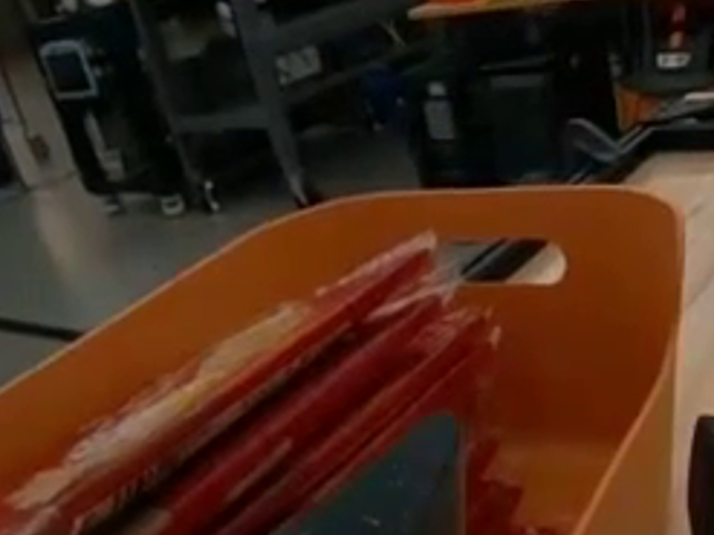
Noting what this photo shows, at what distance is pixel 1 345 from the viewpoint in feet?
9.787

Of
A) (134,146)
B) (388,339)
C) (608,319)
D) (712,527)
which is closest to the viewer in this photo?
(712,527)

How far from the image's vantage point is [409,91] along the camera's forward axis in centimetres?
279.2

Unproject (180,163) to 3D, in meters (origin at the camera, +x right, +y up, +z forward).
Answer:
(-0.624, 0.378, 3.580)

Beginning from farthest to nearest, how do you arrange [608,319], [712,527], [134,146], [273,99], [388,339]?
1. [134,146]
2. [273,99]
3. [608,319]
4. [388,339]
5. [712,527]

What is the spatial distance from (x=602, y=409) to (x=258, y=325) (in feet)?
0.542

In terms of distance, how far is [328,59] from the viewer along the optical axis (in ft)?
11.184

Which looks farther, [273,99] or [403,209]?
[273,99]

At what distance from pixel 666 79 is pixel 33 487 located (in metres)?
2.342

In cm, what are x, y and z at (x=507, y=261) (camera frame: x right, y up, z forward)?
(9.7, 0.4, 58.8)

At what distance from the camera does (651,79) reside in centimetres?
237.5

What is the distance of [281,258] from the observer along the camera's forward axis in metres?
0.405

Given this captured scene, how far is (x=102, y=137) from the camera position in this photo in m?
3.823

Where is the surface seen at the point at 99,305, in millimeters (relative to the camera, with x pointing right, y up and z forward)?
(-765, -117, 3005)

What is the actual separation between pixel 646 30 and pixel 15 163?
297.2cm

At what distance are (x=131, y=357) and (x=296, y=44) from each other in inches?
116.89

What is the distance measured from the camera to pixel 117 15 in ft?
12.075

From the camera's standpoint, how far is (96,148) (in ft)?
12.608

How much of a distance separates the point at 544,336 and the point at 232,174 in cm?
323.3

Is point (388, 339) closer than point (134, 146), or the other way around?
point (388, 339)

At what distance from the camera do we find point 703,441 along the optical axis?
0.313 ft

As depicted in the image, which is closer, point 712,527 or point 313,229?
point 712,527

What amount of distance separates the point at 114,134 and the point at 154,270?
0.852 meters
